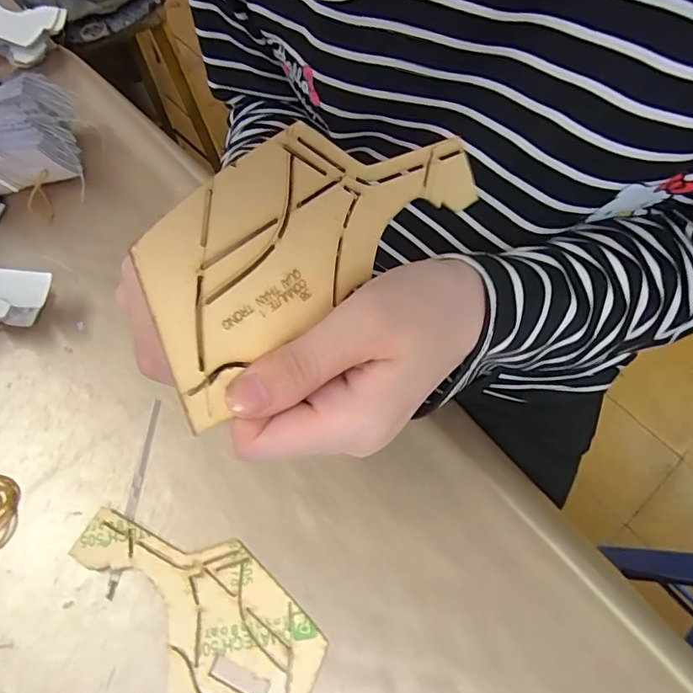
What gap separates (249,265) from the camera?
173 millimetres

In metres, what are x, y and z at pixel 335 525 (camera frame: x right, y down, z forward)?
(-0.008, 0.115, 0.335)

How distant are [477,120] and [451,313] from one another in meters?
0.127

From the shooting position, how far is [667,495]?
1034mm

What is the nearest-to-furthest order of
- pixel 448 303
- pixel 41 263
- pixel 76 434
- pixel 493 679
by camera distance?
1. pixel 448 303
2. pixel 493 679
3. pixel 76 434
4. pixel 41 263

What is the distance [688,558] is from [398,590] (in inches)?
22.13

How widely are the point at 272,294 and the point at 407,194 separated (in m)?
0.081

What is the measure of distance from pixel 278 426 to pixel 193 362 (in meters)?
0.036

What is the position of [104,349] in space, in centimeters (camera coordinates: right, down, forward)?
(-18.9, 0.2, 38.7)

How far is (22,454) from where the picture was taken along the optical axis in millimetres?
353

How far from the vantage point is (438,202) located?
23.0 cm

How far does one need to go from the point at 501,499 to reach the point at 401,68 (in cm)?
27.5

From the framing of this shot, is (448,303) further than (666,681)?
No

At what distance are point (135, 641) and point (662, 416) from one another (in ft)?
3.691

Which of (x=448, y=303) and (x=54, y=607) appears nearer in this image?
(x=448, y=303)

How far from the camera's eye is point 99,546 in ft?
1.055

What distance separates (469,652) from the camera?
308 millimetres

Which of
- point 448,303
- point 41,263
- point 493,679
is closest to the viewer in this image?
point 448,303

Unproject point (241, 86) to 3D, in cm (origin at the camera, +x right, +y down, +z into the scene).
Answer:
(-8.1, -20.0, 36.9)

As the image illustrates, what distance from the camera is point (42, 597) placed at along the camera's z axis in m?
0.316

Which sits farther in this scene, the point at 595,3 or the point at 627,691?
the point at 627,691

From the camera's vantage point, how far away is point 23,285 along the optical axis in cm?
36.8

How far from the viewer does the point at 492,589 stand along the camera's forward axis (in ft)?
1.051
